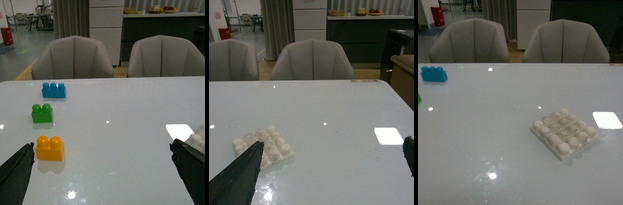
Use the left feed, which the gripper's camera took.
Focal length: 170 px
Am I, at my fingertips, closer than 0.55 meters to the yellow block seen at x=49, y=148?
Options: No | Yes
Yes
